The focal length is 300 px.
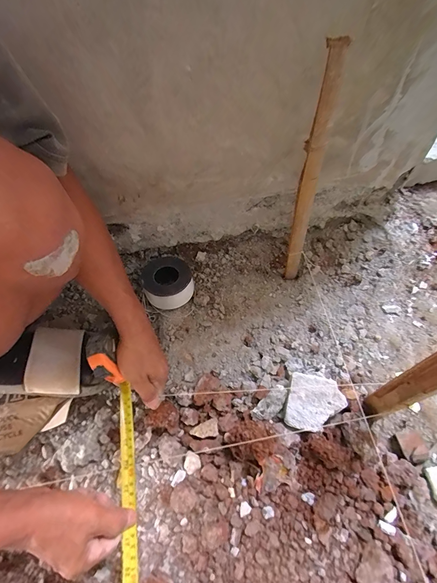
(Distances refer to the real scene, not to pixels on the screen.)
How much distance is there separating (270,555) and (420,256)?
0.517m

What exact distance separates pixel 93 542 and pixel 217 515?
0.153 meters

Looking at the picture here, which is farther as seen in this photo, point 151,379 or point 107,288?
point 151,379

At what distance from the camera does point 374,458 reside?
427mm

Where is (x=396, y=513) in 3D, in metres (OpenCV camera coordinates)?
(0.223, 0.278, 0.375)

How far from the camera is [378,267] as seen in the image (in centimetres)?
54.6

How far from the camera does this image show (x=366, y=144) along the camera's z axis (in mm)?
443

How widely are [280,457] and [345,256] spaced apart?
375mm

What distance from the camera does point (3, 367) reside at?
427 millimetres

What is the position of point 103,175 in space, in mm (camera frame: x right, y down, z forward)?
(-159, -161, 415)

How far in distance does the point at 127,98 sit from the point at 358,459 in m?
0.546

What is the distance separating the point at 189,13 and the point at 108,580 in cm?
63.1

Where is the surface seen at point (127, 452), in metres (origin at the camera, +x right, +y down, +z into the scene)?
(-0.115, 0.204, 0.381)

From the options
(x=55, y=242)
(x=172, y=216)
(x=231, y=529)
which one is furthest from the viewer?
(x=172, y=216)

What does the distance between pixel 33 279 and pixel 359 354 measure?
1.560 ft

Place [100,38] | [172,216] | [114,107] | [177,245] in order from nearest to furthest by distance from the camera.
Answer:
[100,38], [114,107], [172,216], [177,245]

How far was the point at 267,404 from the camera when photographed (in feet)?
1.427

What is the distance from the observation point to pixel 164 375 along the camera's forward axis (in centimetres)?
41.7

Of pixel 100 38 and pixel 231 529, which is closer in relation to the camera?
pixel 100 38

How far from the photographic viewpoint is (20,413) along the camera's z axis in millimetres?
457

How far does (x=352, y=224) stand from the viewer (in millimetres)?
580

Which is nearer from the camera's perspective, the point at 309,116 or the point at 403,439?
the point at 309,116

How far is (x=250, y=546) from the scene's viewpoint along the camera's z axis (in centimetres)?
37.2
